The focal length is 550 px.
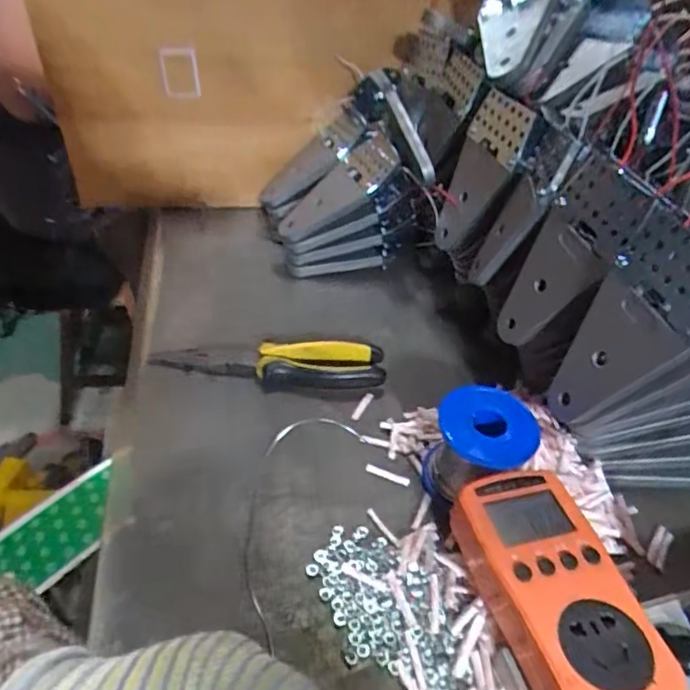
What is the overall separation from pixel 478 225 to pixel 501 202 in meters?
0.032

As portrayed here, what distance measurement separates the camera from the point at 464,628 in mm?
298

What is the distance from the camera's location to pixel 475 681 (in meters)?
0.282

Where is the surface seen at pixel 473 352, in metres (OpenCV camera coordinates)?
(0.126, 0.008, 0.538)

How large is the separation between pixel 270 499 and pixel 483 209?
282 millimetres

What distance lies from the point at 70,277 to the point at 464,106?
96.4 centimetres

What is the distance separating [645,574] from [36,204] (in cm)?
110.6

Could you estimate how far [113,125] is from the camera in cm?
58.6

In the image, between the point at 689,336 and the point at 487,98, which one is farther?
the point at 487,98

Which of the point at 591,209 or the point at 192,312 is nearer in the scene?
the point at 591,209

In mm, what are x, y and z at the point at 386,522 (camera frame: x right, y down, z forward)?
(27, 116, 360)

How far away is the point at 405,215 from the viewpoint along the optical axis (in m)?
0.544

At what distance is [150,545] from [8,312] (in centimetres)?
174.5

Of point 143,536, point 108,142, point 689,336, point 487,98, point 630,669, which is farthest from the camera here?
point 108,142

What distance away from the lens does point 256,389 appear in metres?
0.447

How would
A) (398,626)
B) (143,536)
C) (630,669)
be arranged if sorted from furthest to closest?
(143,536) > (398,626) > (630,669)

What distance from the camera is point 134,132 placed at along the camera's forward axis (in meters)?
0.598

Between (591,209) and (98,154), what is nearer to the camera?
(591,209)

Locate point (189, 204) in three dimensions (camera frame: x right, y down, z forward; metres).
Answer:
(-0.186, -0.167, 0.657)

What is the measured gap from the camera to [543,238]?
0.365 metres

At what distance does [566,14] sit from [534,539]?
14.68 inches

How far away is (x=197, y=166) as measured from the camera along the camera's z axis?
2.073 ft

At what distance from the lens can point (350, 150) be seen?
0.549m
